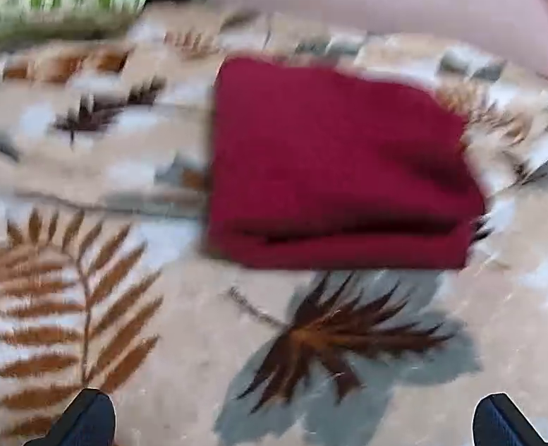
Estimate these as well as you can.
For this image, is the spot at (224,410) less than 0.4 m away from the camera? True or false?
True.
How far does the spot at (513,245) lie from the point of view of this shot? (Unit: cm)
Approximately 31.5 cm.
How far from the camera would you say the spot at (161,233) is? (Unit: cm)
Approximately 27.2 cm.
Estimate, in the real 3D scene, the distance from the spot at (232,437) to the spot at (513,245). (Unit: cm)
Approximately 26.6 cm.
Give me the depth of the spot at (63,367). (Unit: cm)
Approximately 19.5 cm.
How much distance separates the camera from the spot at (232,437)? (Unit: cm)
Approximately 18.2 cm.
